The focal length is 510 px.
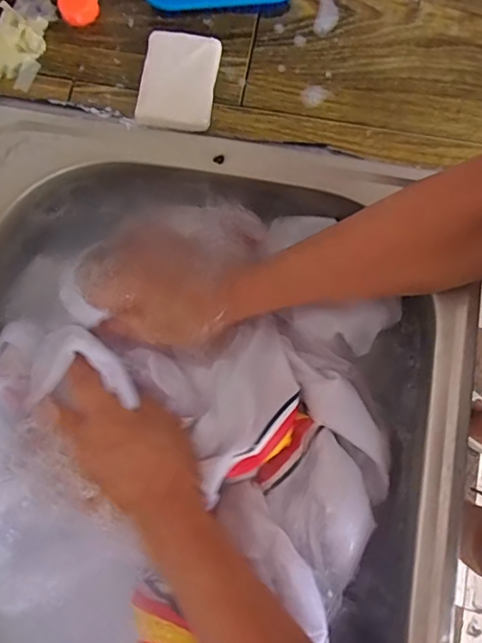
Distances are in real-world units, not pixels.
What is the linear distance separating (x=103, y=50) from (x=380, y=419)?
0.373 meters

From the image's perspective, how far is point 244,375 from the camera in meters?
0.397

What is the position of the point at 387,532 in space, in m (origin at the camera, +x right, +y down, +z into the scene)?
(0.103, 0.149, 0.364)

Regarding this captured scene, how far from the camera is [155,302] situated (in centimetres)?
39.0

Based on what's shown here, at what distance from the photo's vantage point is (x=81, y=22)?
1.401 feet

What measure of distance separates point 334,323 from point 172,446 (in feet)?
0.505

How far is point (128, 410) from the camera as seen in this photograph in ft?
1.261

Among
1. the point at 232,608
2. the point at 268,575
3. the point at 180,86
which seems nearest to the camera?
the point at 232,608

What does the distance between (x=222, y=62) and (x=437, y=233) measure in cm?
23.2

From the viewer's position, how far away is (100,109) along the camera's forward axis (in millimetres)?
412

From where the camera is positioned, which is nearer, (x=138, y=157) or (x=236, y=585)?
(x=236, y=585)

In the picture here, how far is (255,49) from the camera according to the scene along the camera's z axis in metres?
0.420

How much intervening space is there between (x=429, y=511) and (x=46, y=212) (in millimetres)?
363

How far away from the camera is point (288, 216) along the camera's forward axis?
1.417ft

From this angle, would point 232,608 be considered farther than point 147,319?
No

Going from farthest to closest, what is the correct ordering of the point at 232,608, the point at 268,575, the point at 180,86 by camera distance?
the point at 180,86, the point at 268,575, the point at 232,608

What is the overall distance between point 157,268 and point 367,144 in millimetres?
192

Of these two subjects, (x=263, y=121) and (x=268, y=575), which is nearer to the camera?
(x=268, y=575)

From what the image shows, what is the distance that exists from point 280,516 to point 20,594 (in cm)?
18.7

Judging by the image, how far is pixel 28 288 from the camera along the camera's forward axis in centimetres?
42.0

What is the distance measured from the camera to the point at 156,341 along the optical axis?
39.7cm

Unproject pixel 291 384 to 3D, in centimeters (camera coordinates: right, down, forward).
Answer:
(3.8, 4.8, 38.8)

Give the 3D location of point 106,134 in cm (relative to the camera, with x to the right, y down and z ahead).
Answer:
(-10.7, -14.9, 40.6)
